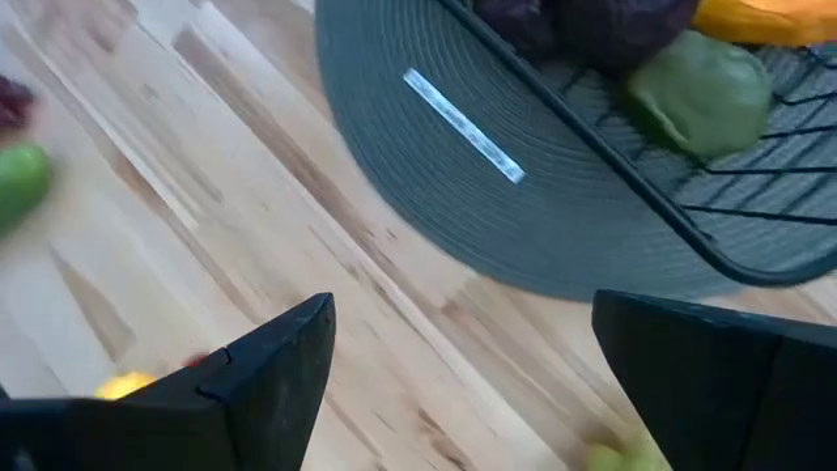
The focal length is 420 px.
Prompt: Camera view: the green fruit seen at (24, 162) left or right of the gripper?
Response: left

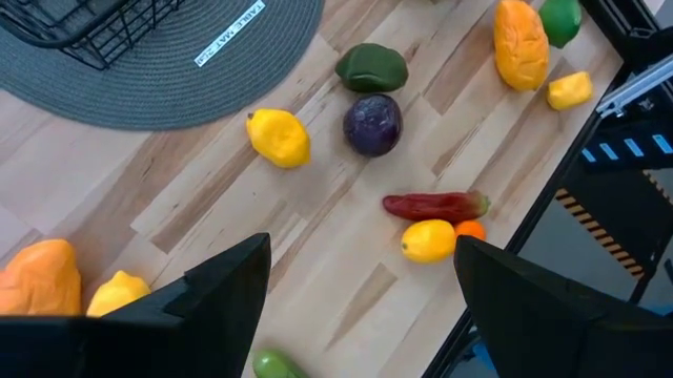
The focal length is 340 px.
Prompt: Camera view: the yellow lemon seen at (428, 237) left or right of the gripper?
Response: right

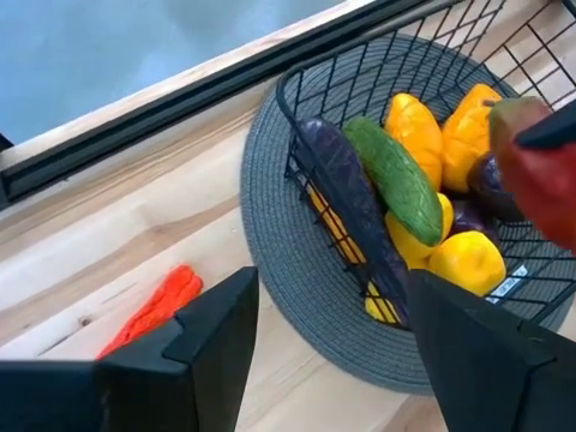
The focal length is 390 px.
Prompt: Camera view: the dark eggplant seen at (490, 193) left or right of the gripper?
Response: right

